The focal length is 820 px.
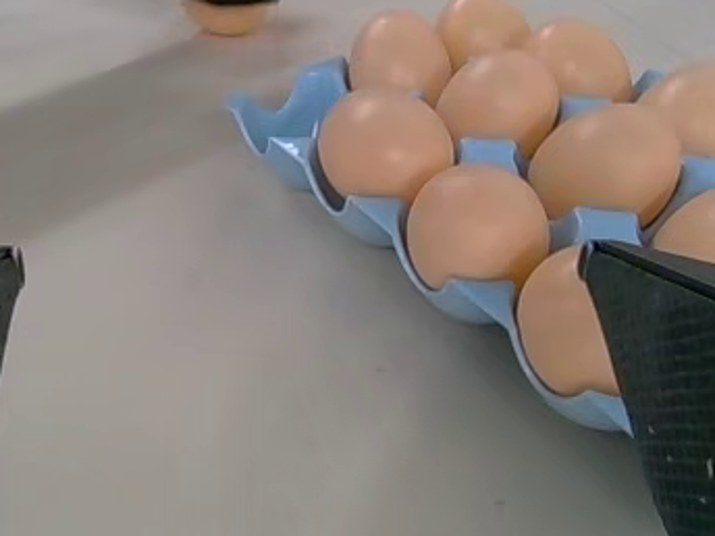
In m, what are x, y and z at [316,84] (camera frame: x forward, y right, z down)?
(0.331, -0.017, -0.076)

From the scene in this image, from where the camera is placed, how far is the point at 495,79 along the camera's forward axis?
301mm

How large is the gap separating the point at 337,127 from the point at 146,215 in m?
0.087

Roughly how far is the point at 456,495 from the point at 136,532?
8.3cm

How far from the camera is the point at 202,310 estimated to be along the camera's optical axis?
274 mm

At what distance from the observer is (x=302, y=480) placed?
0.737ft

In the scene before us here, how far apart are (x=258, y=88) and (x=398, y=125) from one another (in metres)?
0.139

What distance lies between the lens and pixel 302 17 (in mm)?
452

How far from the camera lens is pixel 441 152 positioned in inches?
10.65

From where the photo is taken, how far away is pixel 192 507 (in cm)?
21.6

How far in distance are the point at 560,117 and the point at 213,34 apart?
209mm

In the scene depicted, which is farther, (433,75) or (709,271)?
(433,75)

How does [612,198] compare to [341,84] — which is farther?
[341,84]

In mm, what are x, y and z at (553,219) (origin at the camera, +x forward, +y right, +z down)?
(282, 65, -17)

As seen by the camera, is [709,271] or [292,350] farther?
[292,350]

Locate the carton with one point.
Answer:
[298, 123]

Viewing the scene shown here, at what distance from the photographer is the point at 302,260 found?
296 mm

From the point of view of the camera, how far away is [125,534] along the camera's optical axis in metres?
0.210
